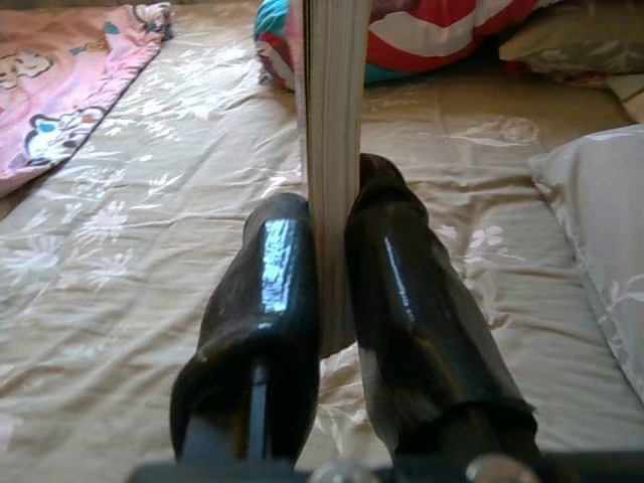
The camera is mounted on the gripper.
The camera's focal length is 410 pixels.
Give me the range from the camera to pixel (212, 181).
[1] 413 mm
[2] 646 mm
[2] 646 mm
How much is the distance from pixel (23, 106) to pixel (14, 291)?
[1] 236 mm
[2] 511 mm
[2] 511 mm
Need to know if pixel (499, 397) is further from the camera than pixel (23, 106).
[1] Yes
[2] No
[2] No
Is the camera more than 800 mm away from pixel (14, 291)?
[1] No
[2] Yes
[1] No
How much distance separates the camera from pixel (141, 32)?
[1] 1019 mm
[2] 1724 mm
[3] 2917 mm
[1] 1019 mm
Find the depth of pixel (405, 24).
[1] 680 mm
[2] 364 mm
[1] 680 mm
